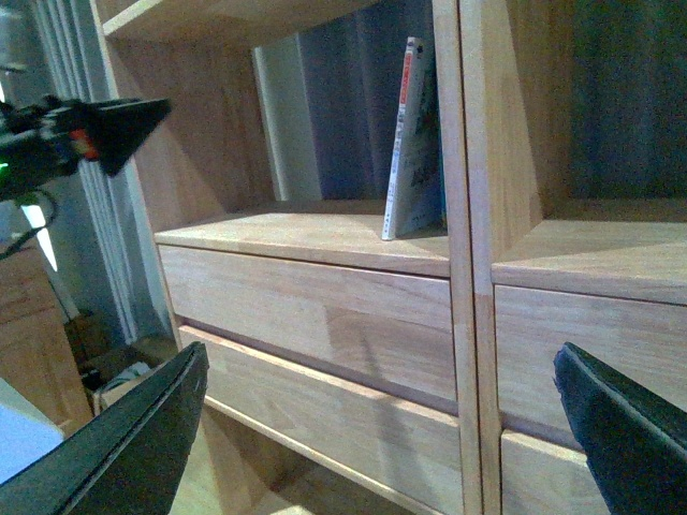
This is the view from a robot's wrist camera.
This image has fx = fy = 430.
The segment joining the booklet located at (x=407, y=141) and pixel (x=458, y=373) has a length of twenty-four centimetres.
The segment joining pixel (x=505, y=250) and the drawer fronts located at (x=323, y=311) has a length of twenty-four centimetres.
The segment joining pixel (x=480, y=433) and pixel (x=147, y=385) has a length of forty-three centimetres.
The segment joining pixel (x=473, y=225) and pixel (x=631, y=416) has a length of thirty centimetres.
